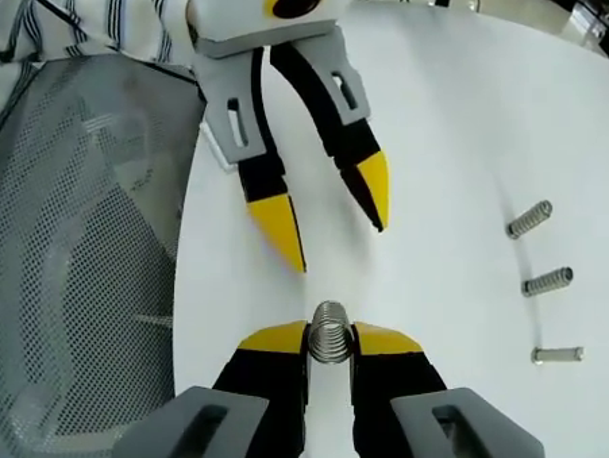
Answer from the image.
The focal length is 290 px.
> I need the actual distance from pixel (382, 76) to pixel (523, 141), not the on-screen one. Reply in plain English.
approx 8 inches
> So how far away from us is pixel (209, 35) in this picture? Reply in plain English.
Approximately 4 inches.
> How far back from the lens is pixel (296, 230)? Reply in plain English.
Estimated at 6 inches.
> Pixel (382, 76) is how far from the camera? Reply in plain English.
Around 12 inches.
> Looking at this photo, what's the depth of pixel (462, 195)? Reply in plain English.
Around 9 inches.
